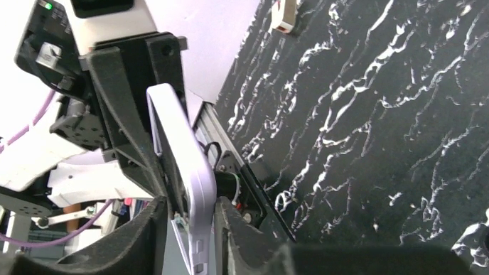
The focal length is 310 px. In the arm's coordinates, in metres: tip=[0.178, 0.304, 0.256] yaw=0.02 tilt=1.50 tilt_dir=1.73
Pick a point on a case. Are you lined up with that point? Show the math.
Case: pixel (185, 155)
Spot straight below the gripper: (466, 254)
Offset right in the picture ~ 0.024 m, ignoring height (the point only appears left of the landing spot because of the viewpoint)
Offset up in the picture ~ 0.010 m
Picture right, in the arm's axes = (cos(yaw), sin(yaw)) = (cos(0.02), sin(0.02)) = (1.000, 0.020)
Picture up, in the arm's axes = (-sin(yaw), cos(yaw)) = (-0.020, 1.000)
Move = offset right * picture right + offset up * picture up = 0.024 * (1.000, 0.020) + 0.010 * (-0.020, 1.000) = (0.024, 0.010) m
Target = tip + move = (0.178, 0.304) + (0.024, 0.010) = (0.202, 0.314) m
Distance to move = sqrt(0.024**2 + 0.010**2) = 0.026 m
Lined up (within 0.02 m)? 0.026 >= 0.02, so no
